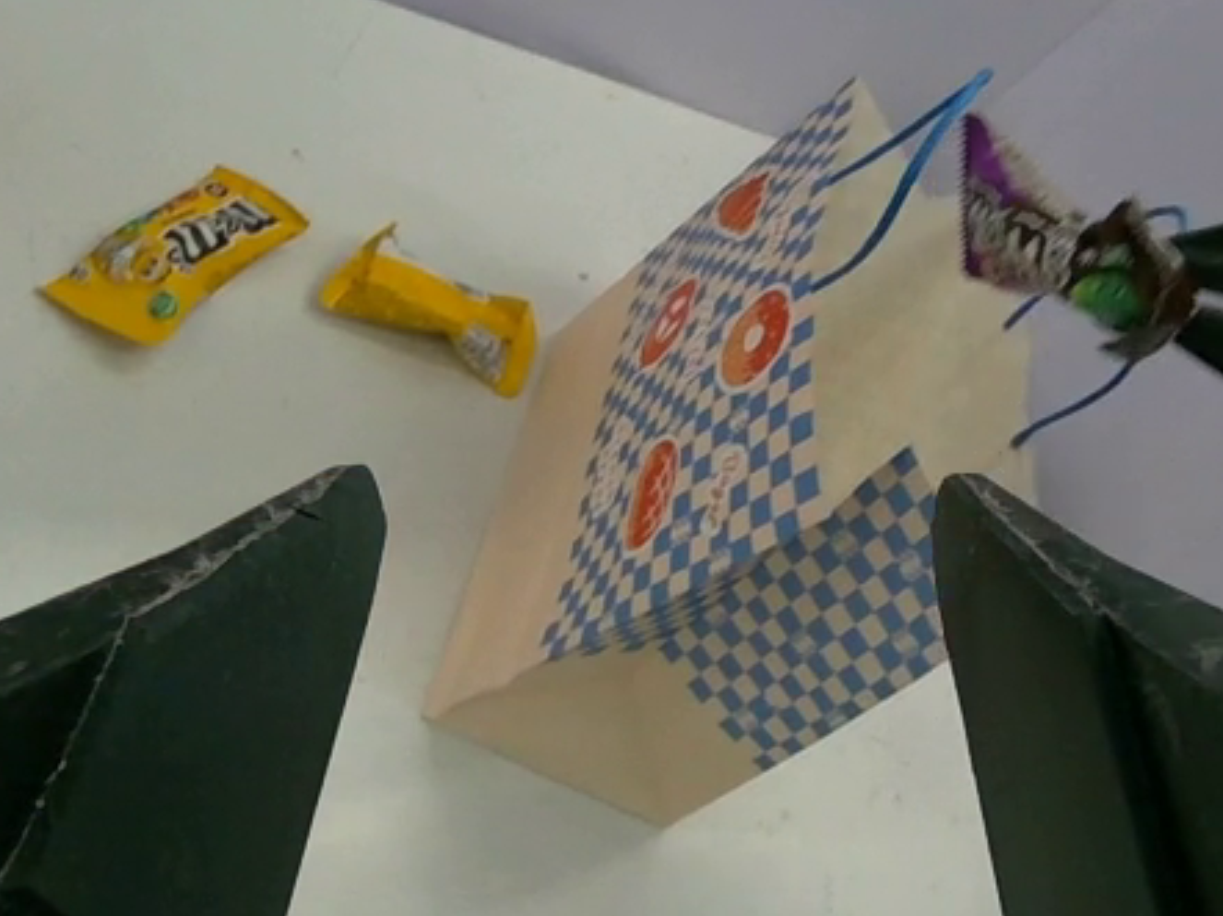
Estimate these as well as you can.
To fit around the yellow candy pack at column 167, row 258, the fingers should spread 5.1 cm.
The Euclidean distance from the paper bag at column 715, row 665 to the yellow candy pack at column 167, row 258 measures 34.1 cm.
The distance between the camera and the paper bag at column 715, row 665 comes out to 50.9 cm.
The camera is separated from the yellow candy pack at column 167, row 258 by 54.8 cm.
